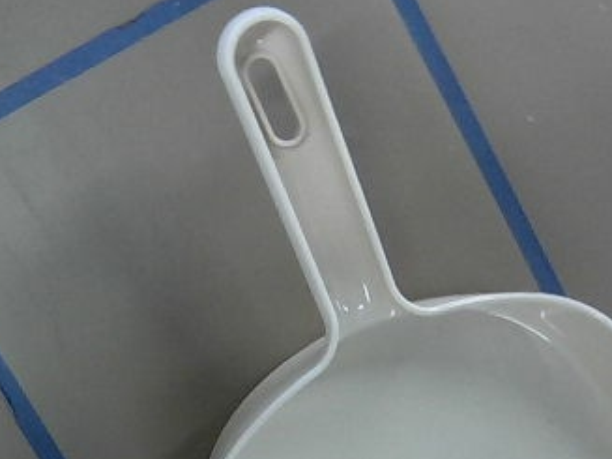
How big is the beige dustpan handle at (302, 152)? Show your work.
True size: about 14.7 cm
Edges: (246, 11), (370, 320)
Apparent size = sqrt((370 - 246)^2 + (320 - 11)^2) = 333 px
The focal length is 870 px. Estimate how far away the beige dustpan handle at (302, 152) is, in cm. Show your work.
Distance from the camera = focal length * true size / apparent size = 870 * 14.7 / 333 = 38.4 cm
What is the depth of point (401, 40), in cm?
38.7
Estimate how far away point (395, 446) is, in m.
0.399
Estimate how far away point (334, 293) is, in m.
0.392
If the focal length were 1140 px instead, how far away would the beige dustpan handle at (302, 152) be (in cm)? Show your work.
Distance from the camera = focal length * true size / apparent size = 1140 * 14.7 / 333 = 50.3 cm
